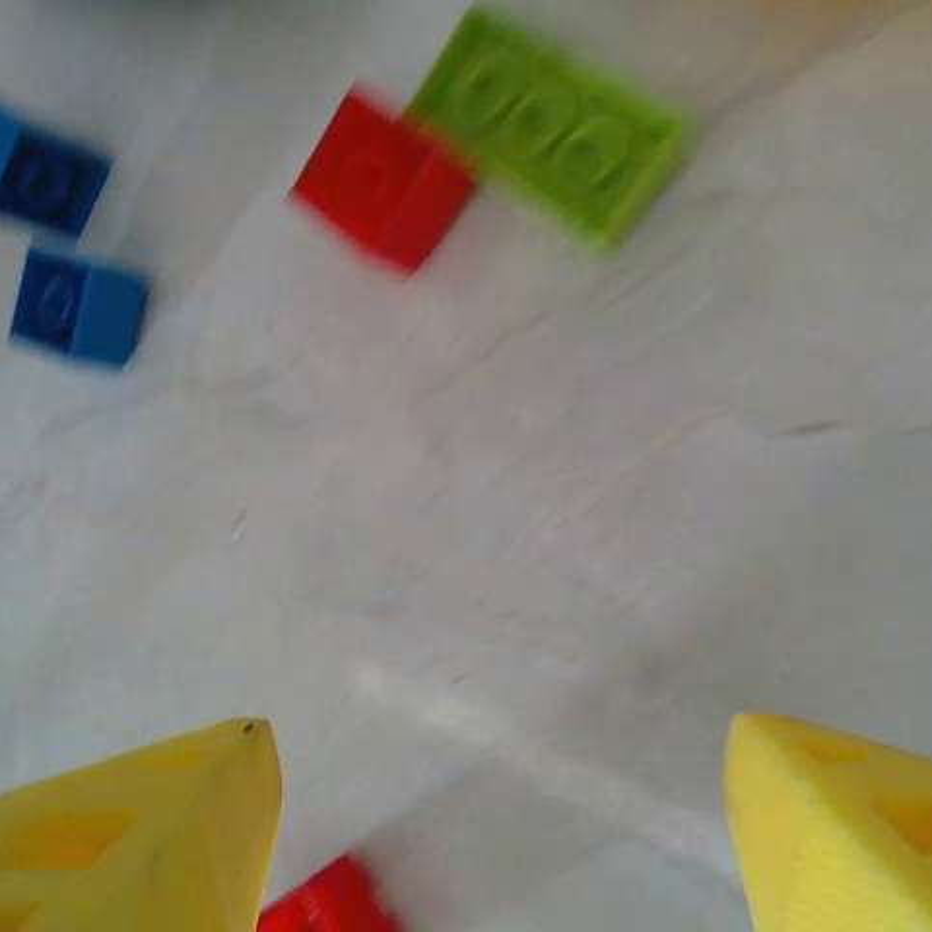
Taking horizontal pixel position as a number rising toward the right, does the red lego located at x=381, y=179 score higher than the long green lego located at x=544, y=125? no
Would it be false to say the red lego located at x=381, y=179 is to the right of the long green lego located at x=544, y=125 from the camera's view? yes
